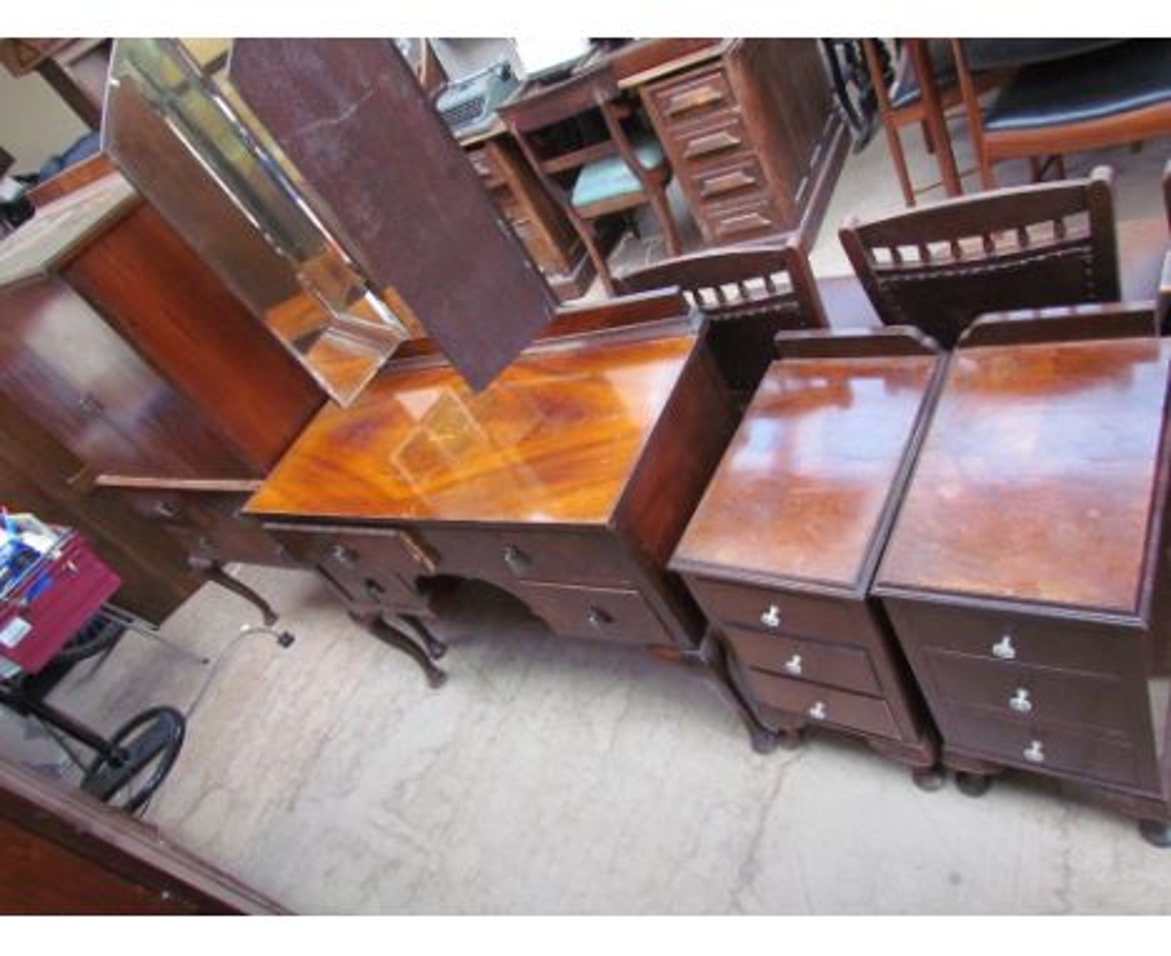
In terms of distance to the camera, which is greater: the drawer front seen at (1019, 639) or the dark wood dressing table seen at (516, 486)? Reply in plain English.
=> The dark wood dressing table, it's more distant.
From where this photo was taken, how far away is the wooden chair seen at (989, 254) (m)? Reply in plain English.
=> The depth is 1.72 meters.
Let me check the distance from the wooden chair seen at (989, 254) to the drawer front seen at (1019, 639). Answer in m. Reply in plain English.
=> Around 0.66 meters.
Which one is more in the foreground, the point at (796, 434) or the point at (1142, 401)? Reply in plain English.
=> That's the point at (1142, 401).
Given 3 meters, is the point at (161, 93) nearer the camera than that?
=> Yes.
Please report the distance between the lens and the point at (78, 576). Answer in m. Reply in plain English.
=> 2.80 meters.
